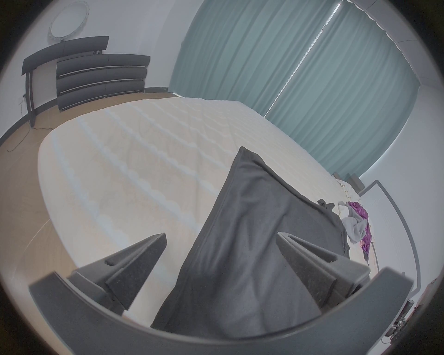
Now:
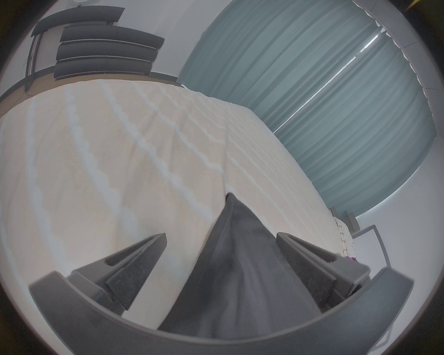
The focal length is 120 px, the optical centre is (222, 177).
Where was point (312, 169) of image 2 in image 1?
[306, 142]
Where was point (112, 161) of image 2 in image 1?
[183, 135]
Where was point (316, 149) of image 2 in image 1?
[305, 122]
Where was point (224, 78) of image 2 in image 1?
[211, 79]
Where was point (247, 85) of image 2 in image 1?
[232, 81]
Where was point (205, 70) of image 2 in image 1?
[192, 75]
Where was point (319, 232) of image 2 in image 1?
[312, 180]
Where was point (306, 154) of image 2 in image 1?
[297, 129]
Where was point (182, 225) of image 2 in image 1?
[220, 155]
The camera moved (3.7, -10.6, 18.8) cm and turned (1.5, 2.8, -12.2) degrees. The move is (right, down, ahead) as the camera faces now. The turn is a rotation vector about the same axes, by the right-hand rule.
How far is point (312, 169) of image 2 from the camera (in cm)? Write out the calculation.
Match in image 1: (306, 142)
Lens distortion: too large to triangulate
Depth ≈ 124.2 cm
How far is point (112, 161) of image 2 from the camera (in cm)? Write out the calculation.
Match in image 1: (183, 135)
Lens distortion: too large to triangulate
Depth ≈ 11.0 cm
